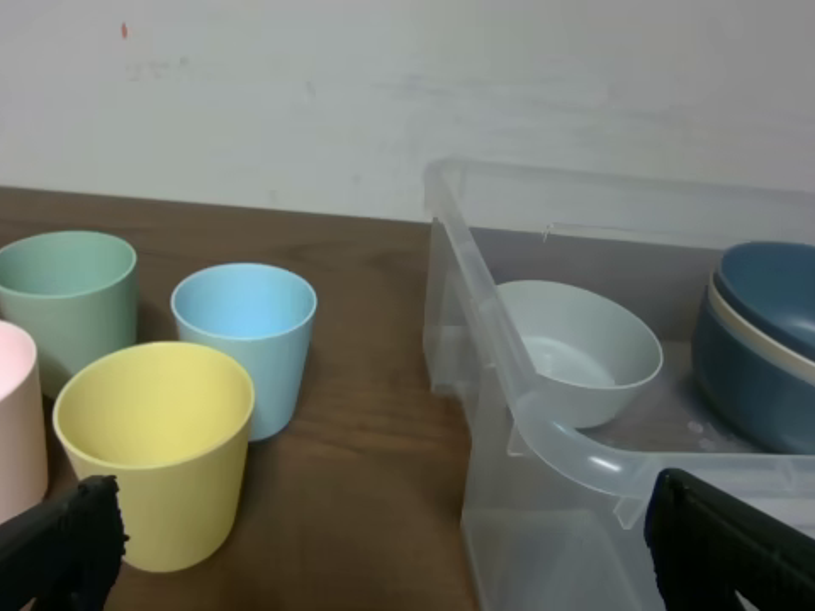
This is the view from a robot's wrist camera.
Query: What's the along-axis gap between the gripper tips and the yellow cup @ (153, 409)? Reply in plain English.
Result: Something like 147 millimeters.
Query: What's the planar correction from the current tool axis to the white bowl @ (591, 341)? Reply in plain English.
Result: Move 152 millimeters right and 119 millimeters down.
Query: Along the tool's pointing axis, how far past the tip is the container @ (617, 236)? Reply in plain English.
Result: About 313 millimeters along the axis.
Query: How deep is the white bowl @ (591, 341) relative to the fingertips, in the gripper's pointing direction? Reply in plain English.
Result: 264 millimeters more.
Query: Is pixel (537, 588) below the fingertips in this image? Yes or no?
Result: Yes.
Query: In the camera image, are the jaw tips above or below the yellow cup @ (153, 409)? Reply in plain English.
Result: The jaw tips appear below the yellow cup @ (153, 409) in the camera image.
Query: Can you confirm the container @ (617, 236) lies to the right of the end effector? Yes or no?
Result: Yes
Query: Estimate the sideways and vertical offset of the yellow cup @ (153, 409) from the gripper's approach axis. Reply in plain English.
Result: Go 107 millimeters left and 91 millimeters down.
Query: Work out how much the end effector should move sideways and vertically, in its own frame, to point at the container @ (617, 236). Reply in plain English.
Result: It's 178 millimeters right and 59 millimeters down.
